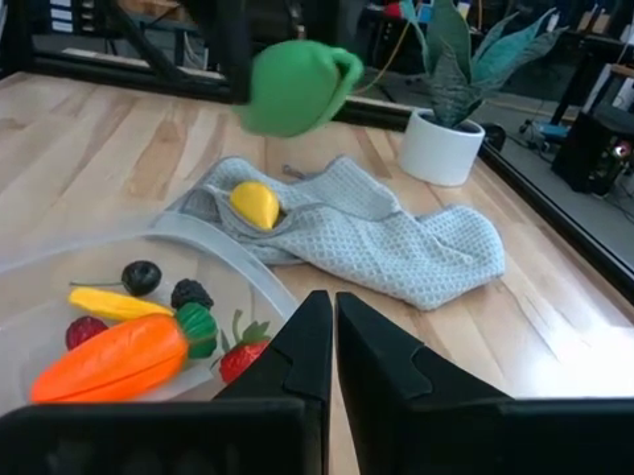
> Of left or right, which half of the picture contains the dark berry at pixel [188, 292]?
Left.
> Seen through the back of a slide of this image, which side holds the orange carrot, left or right?
Right.
> After exchanging the positions of the dark berry and the yellow lemon, would the camera see the yellow lemon as the nearer of the two?
Yes.
> If the orange carrot were turned to face the yellow lemon, would it be facing to the right or left in the photo?
Right.
> To blur out the dark berry for privacy, which half of the image can stay sharp, right or left?
Right.
> With equal real widths, which would appear narrower in the image: the yellow lemon or the orange carrot?
The yellow lemon.
